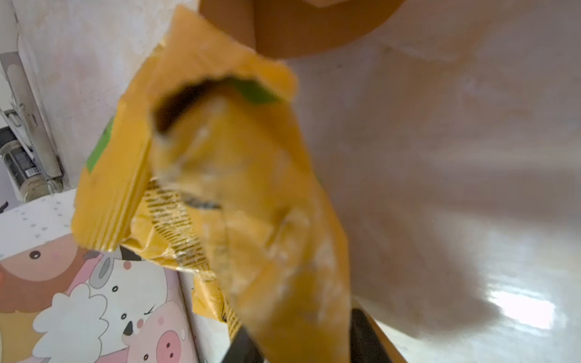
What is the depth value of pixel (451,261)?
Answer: 0.116 metres.
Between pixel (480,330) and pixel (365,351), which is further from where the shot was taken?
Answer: Pixel (480,330).
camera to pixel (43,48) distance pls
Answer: 0.319 metres.
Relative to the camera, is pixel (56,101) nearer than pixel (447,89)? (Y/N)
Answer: N.
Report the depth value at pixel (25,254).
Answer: 0.189 metres.
